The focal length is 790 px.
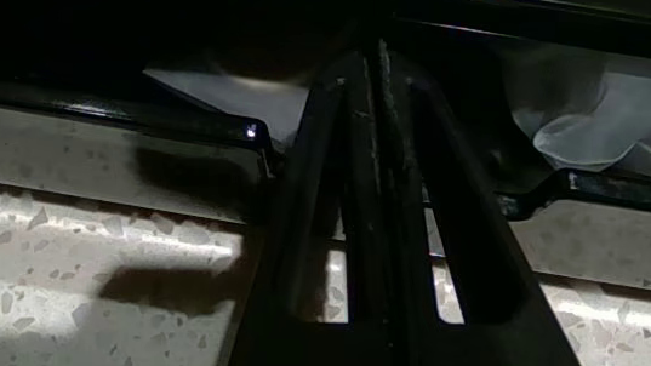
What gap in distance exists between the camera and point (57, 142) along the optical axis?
12.8 cm

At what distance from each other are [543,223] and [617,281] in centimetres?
3.6

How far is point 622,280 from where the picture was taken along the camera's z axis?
0.152 metres

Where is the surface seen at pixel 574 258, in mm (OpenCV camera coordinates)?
(44, 13, 143)

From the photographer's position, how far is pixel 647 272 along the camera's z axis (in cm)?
14.5

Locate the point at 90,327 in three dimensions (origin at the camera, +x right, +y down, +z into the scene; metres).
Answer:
(-0.047, 0.029, 0.158)

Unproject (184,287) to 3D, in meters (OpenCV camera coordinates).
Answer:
(-0.029, 0.021, 0.162)

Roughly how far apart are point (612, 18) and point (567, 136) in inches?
1.10

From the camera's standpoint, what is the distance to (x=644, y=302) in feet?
0.556

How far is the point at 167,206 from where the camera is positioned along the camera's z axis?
15.1cm

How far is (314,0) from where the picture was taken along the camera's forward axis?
117 mm

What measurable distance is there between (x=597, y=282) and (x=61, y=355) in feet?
0.364

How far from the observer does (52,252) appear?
0.536 ft

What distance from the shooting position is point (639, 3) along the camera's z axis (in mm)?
111

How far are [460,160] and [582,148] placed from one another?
0.041 m

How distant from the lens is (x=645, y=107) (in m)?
0.129
